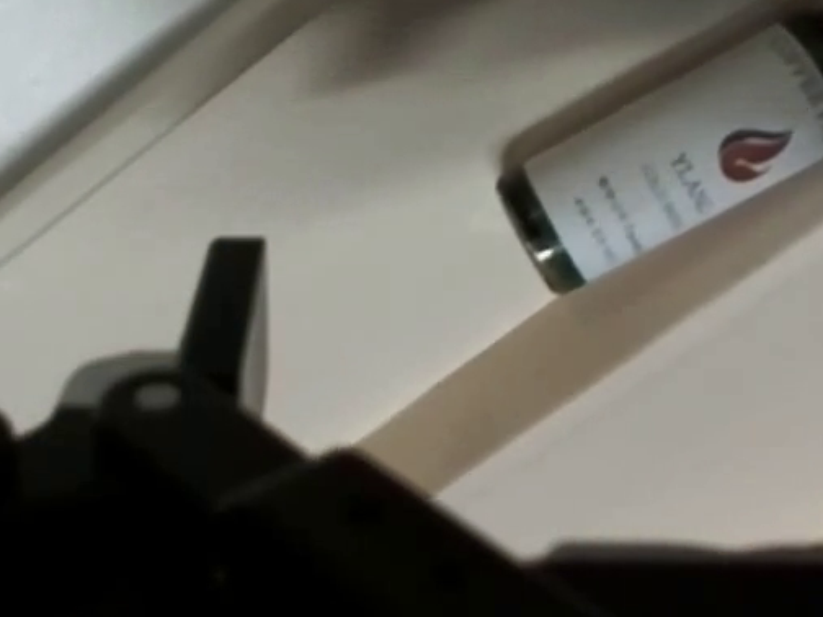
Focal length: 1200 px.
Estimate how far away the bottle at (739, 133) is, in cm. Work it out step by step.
Real size ≈ 2.3 cm
Edges: (704, 64), (768, 189)
Size in the image = √((768 - 704)² + (189 - 64)²) = 140 px
Distance from the camera = focal length · real size / size in the image = 1200 · 2.3 / 140 = 19.7 cm
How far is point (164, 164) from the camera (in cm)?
21.8
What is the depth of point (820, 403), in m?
0.25
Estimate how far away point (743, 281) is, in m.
0.21
